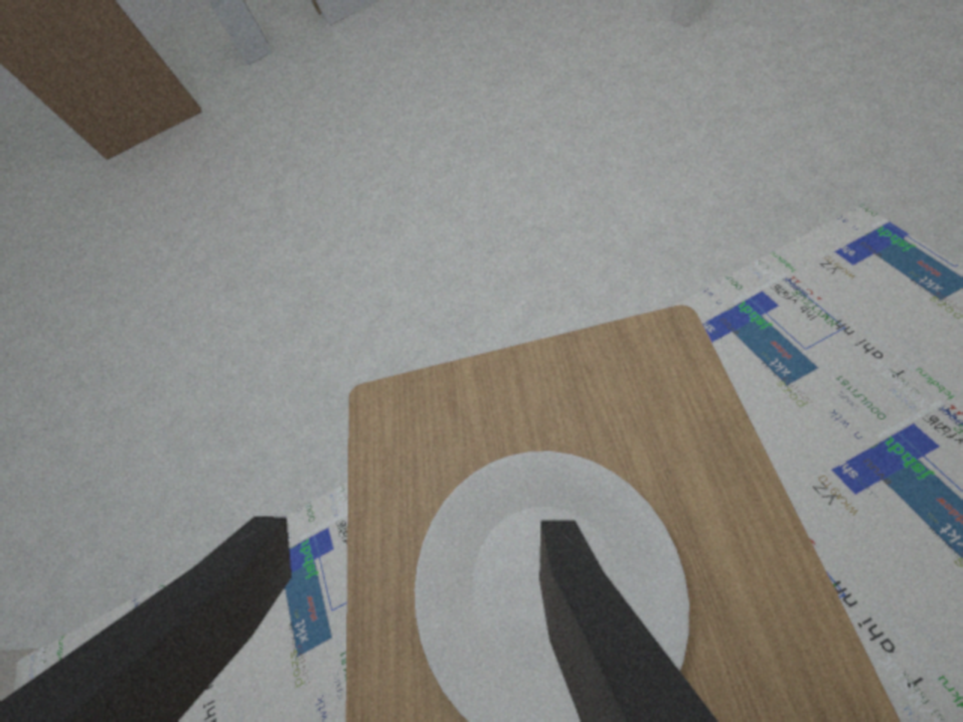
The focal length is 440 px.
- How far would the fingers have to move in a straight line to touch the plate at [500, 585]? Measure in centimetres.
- Distance from the fingertips to the plate: 31.9 centimetres.
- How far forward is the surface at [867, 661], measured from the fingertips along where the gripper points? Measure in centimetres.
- Along the gripper's pointing direction, the surface at [867, 661] lies ahead of the fingertips by 17.7 centimetres.
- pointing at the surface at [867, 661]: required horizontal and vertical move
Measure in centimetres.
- The lateral and vertical move bringing the gripper in line with the surface at [867, 661] is 29.0 centimetres right and 20.4 centimetres down.
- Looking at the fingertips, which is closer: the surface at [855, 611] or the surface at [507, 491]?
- The jaws are nearer to one of the surface at [855, 611] and the surface at [507, 491], namely the surface at [507, 491].
